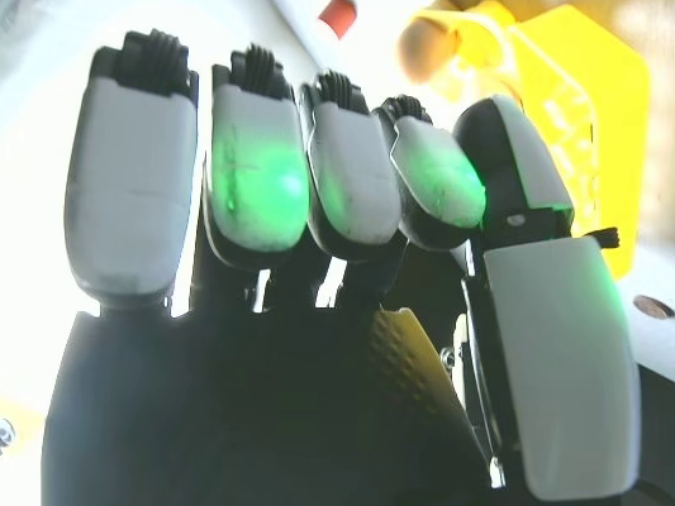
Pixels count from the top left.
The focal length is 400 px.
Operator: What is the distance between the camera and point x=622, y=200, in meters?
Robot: 0.328
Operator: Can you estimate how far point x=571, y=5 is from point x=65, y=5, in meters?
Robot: 0.518
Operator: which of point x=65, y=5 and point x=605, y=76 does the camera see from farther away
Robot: point x=65, y=5
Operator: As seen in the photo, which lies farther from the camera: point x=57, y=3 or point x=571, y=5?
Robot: point x=57, y=3
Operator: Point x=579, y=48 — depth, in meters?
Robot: 0.251
